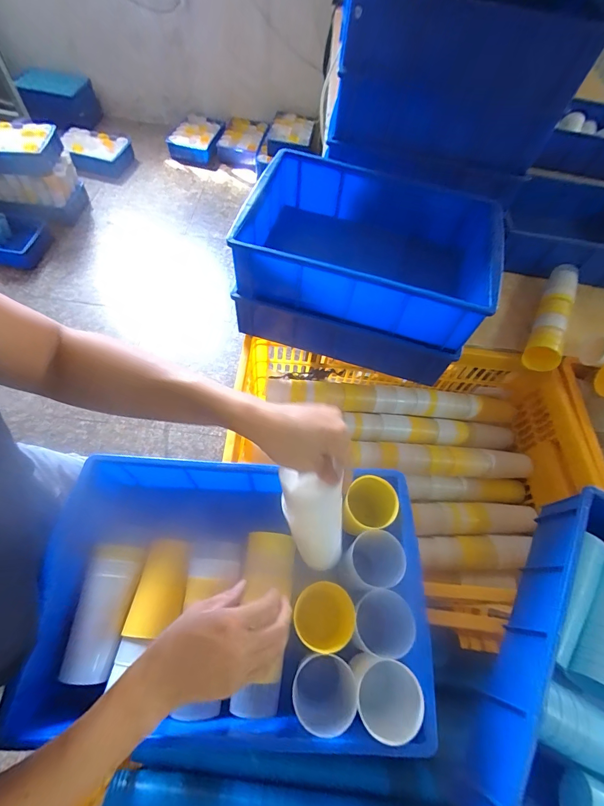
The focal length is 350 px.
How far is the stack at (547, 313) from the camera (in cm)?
74.6
